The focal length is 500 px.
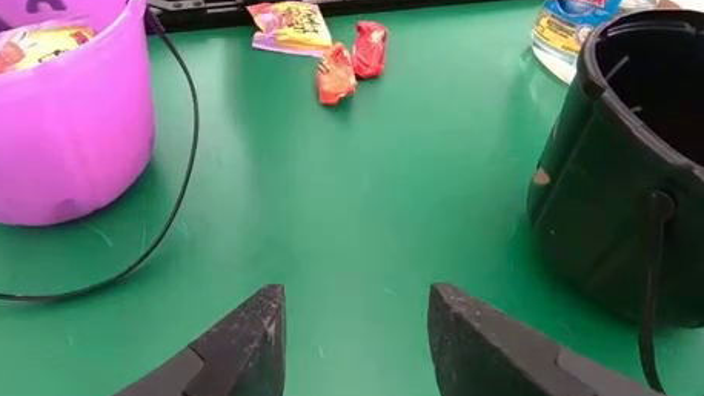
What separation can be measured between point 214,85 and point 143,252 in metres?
0.19

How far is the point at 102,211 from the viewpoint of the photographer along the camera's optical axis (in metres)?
0.34

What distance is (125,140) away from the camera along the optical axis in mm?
308

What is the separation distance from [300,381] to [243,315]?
213 millimetres

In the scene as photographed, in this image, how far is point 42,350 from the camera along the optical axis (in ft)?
0.89

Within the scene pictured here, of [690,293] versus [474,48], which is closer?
[690,293]

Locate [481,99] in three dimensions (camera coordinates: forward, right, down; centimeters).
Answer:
(48.8, 12.1, -9.3)

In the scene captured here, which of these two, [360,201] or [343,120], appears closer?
[360,201]

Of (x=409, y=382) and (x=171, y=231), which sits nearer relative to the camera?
(x=409, y=382)

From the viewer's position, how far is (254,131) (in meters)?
0.42

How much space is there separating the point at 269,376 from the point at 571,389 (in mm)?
45

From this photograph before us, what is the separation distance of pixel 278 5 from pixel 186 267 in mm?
320

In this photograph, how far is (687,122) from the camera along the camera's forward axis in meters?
0.37

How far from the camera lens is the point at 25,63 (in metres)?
0.32

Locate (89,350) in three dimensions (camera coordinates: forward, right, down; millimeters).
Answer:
(274, -153, 89)

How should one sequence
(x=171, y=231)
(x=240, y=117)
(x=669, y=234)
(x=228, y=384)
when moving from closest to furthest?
1. (x=228, y=384)
2. (x=669, y=234)
3. (x=171, y=231)
4. (x=240, y=117)

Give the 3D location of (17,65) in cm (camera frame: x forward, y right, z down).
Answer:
(32.3, -22.7, -9.1)

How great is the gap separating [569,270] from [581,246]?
0.086ft

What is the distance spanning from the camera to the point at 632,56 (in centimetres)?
34.7

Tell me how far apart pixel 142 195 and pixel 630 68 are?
1.150 ft

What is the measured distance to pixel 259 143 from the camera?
41.1 cm

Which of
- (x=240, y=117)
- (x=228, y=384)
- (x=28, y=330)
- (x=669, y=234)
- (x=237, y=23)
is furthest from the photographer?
(x=237, y=23)

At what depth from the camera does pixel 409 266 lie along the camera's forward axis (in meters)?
0.34
